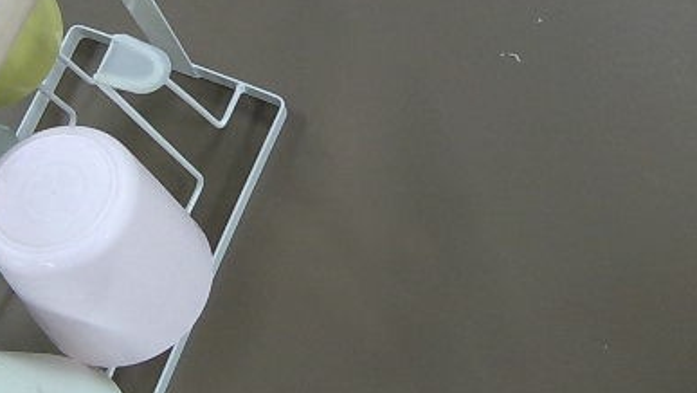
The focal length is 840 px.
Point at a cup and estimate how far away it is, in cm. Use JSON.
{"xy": [105, 258], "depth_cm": 28.0}
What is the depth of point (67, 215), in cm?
27.8
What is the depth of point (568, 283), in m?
0.417
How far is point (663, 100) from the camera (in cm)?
44.3
